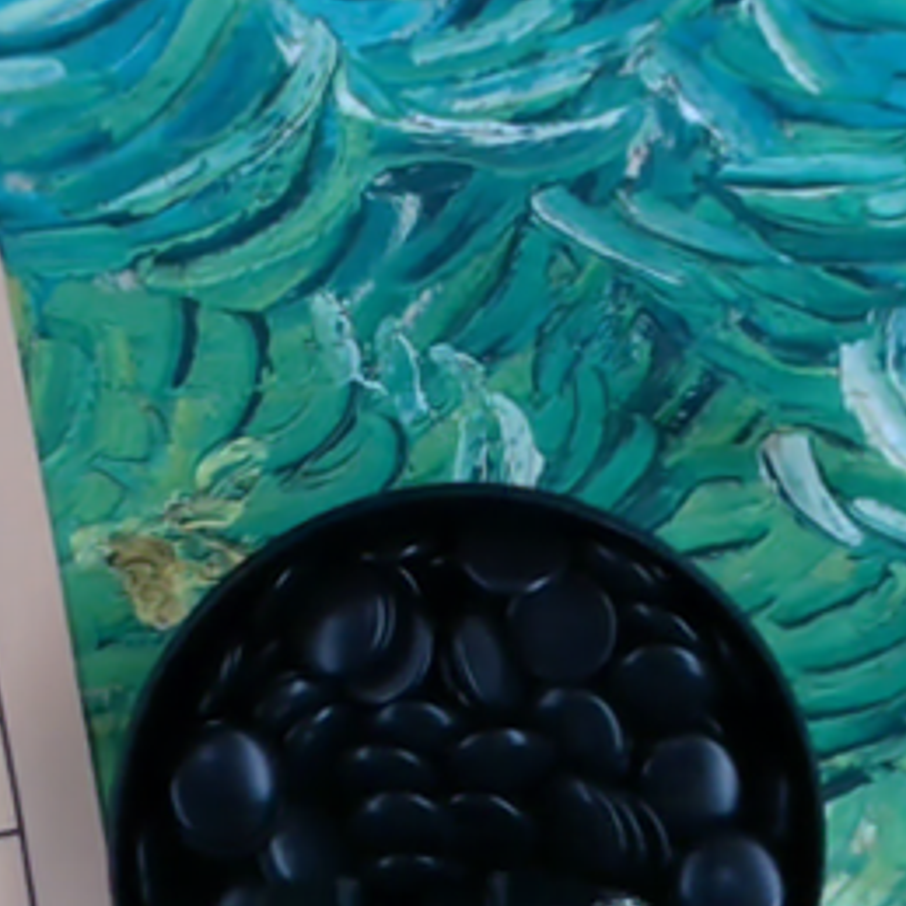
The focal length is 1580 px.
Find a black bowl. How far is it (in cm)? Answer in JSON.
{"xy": [466, 694], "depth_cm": 29.7}
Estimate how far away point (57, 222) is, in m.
0.333
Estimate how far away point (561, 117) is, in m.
0.332
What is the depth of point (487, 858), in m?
0.300
